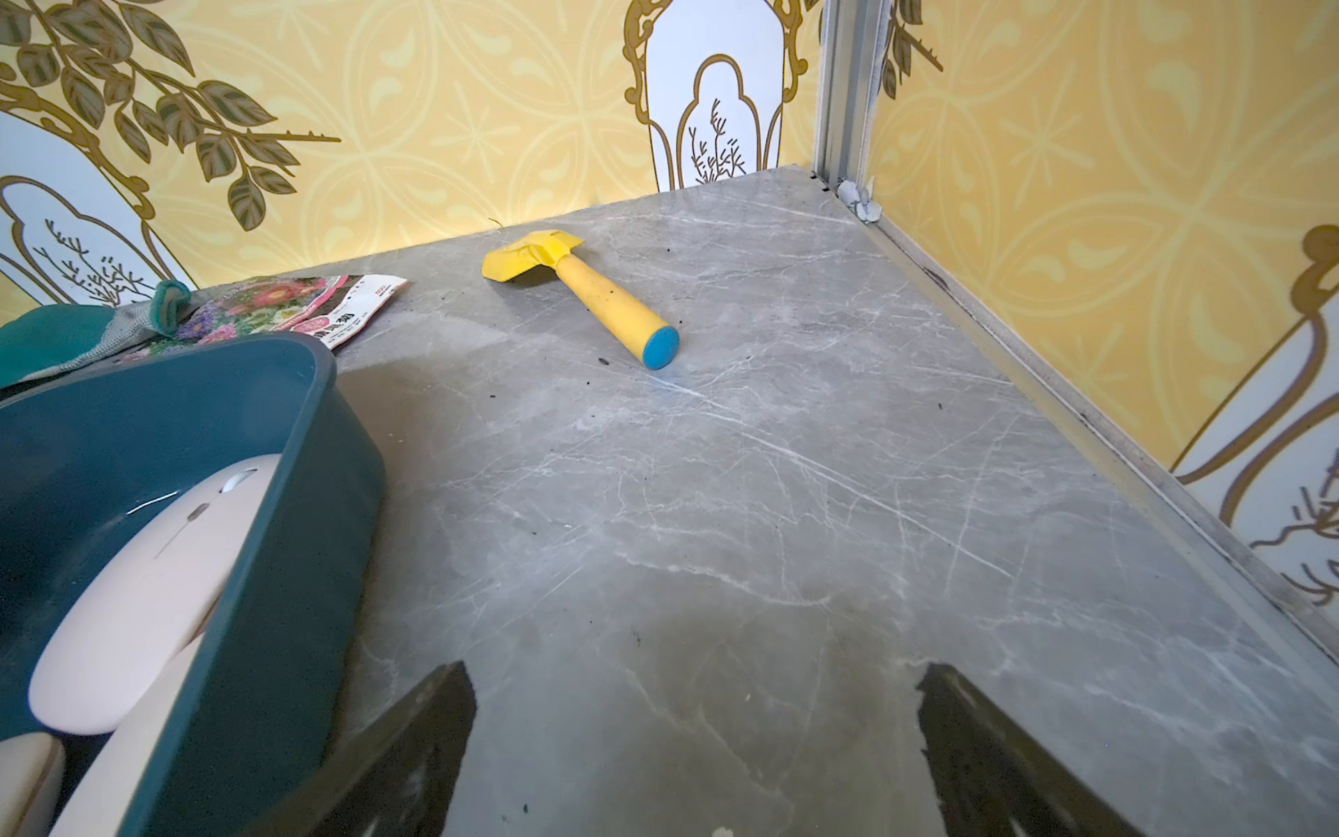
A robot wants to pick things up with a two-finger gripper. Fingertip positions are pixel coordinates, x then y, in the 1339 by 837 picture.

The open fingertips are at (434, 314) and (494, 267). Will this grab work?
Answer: No

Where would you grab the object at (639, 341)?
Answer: [[548, 324], [615, 278]]

